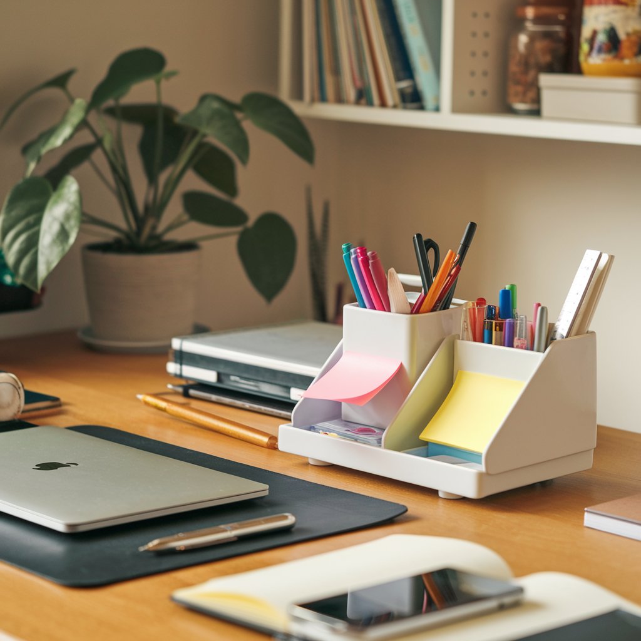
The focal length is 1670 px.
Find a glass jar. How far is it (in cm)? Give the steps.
Location: (535, 53)
Opposite edges: (517, 112), (551, 7)
Size in pixels = √((551 - 517)² + (112 - 7)²) = 110 px
Physical size ≈ 12.7 cm
Depth = focal length × physical size / size in pixels = 1670 × 12.7 / 110 = 192.8 cm
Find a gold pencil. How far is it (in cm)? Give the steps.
Location: (211, 421)
Opposite edges: (136, 395), (277, 444)
Size in pixels = √((277 - 136)² + (444 - 395)²) = 149 px
Physical size ≈ 13.6 cm
Depth = focal length × physical size / size in pixels = 1670 × 13.6 / 149 = 152.4 cm
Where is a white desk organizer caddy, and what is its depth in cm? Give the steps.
Location: (429, 379)
Opposite edges: (298, 402), (593, 412)
Size in pixels = √((593 - 298)² + (412 - 402)²) = 295 px
Physical size ≈ 24.4 cm
Depth = focal length × physical size / size in pixels = 1670 × 24.4 / 295 = 138.1 cm
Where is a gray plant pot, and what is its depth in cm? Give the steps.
Location: (141, 293)
Opposite edges: (84, 290), (194, 295)
Size in pixels = √((194 - 84)² + (295 - 290)²) = 110 px
Physical size ≈ 12.7 cm
Depth = focal length × physical size / size in pixels = 1670 × 12.7 / 110 = 192.8 cm
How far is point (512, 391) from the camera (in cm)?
135.3
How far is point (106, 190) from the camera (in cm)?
209.9
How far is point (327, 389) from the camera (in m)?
1.410
